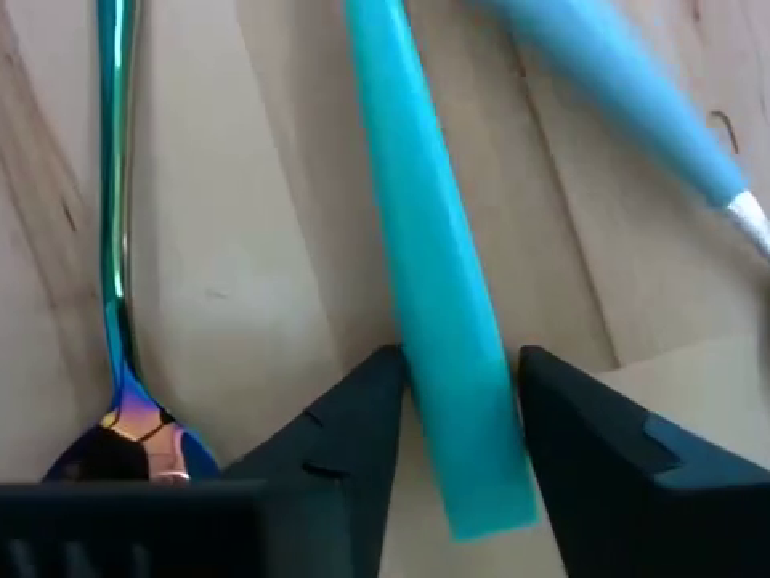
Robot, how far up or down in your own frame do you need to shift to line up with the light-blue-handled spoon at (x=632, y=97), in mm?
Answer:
Should be 55 millimetres up.
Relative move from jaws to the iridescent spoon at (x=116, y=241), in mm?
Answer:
67 millimetres left, 30 millimetres up and 3 millimetres back.
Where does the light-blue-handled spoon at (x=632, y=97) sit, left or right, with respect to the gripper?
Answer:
Should be right.
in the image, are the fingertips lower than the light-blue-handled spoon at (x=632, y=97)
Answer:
Yes.
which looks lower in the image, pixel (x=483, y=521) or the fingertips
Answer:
In the image, pixel (x=483, y=521) appears lower than the fingertips.
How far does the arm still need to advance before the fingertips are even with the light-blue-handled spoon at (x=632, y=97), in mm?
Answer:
I'd say 9 millimetres.
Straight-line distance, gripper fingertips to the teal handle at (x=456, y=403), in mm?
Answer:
About 18 millimetres from the teal handle at (x=456, y=403).
